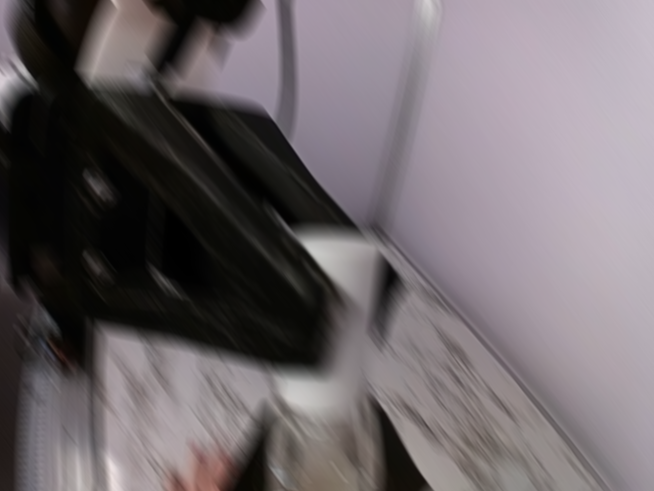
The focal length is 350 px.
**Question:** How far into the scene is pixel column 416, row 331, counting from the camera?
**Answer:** 0.663 m.

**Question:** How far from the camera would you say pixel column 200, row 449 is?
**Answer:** 0.383 m.

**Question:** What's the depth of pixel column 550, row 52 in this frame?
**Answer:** 0.466 m.

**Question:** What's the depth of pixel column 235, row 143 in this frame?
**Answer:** 0.085 m.

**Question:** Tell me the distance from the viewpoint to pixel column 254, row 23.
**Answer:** 0.585 m.

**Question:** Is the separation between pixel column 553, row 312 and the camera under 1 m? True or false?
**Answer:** True.

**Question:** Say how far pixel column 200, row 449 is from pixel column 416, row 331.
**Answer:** 0.454 m.

